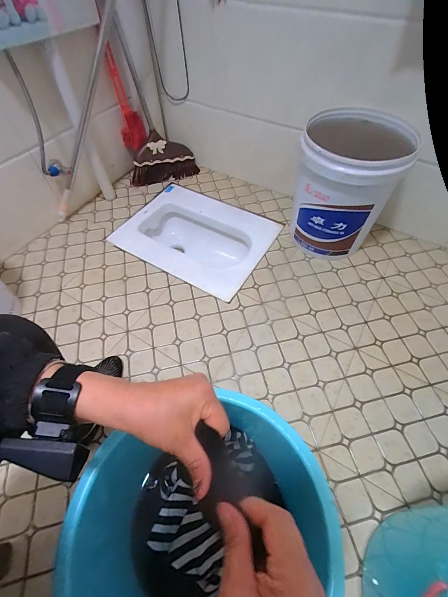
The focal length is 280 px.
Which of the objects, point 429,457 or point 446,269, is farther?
point 446,269

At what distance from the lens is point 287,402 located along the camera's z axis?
2.358 feet

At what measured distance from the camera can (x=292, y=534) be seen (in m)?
0.219

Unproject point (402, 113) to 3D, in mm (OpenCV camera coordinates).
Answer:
(545, -563, 842)

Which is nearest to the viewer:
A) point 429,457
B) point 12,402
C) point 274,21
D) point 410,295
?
point 12,402

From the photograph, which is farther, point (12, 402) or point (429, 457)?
point (429, 457)

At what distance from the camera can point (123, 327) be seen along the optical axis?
866 millimetres

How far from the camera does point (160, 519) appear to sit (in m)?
0.482

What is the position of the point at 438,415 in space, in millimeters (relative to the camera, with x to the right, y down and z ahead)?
(542, 296, 698)

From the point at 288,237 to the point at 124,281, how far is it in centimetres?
63.2

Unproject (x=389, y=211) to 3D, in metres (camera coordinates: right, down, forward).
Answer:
(0.608, -0.319, 1.019)

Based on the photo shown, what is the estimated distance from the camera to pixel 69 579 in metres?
0.319

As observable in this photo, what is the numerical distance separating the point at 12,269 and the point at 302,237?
1.079 m

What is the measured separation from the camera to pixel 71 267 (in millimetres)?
1027

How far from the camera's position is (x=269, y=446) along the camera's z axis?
510mm

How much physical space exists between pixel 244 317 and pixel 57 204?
35.29 inches

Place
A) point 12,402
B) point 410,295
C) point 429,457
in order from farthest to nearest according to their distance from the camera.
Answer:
point 410,295 > point 429,457 > point 12,402

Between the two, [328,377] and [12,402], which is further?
[328,377]

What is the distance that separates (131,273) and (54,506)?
0.681 metres

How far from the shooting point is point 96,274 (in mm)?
1002

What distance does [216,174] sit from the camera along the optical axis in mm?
1315

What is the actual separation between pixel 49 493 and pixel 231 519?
62.1 cm

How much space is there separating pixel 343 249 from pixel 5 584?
3.892 feet
